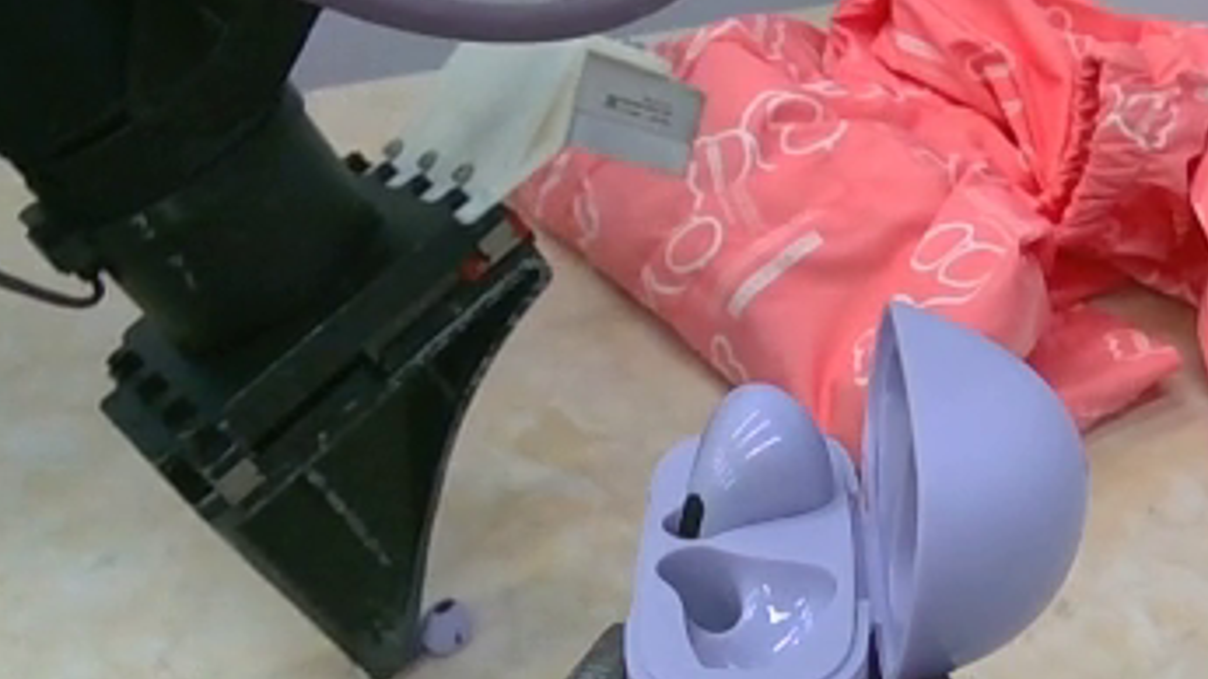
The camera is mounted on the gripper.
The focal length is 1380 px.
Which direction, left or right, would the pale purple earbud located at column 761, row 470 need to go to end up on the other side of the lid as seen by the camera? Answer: Right.
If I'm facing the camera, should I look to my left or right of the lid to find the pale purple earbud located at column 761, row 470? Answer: Right.
